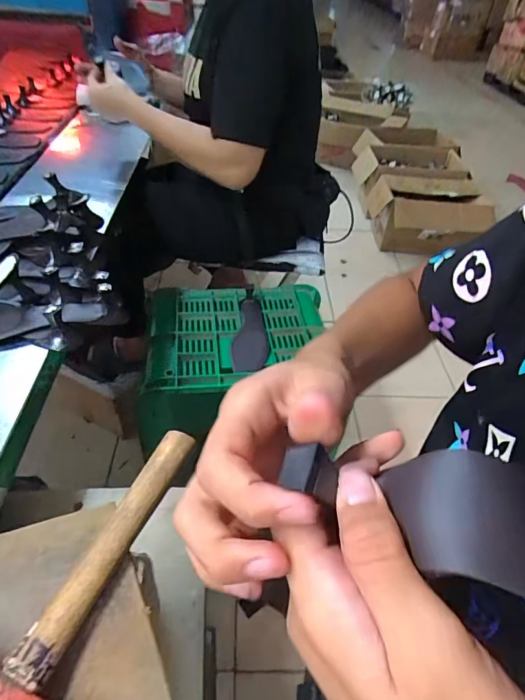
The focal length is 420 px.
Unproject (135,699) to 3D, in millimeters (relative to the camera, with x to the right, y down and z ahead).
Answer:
(-78, 214, 260)

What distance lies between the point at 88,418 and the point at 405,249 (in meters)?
1.651

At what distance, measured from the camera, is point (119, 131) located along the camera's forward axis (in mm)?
1087

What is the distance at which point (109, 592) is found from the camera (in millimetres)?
292

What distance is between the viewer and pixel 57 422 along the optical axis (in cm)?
131.7

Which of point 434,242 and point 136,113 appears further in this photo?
point 434,242

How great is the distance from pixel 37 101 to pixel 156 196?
559 millimetres

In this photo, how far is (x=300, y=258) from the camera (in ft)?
3.323

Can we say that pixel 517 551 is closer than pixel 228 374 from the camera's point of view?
Yes

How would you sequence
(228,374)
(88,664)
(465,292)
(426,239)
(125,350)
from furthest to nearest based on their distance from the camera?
(426,239)
(125,350)
(228,374)
(465,292)
(88,664)

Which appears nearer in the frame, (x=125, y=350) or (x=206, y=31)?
(x=206, y=31)

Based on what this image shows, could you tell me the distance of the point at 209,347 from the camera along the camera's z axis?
0.871 m

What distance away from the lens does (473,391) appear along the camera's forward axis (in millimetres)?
308

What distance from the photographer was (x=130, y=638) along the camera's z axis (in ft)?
0.919

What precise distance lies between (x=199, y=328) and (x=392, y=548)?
78.3 cm

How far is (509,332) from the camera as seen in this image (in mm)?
279

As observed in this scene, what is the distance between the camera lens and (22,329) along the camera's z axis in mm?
501

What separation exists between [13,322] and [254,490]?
0.467 metres

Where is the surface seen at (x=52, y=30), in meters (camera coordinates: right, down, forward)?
(-0.539, -0.820, 1.091)

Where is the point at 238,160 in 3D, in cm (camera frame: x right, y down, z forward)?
(-4.0, -32.2, 72.1)

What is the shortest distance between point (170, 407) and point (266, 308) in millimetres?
297

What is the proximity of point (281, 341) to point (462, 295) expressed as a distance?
1.839ft

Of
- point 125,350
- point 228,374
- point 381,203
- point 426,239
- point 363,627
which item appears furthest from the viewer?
point 381,203
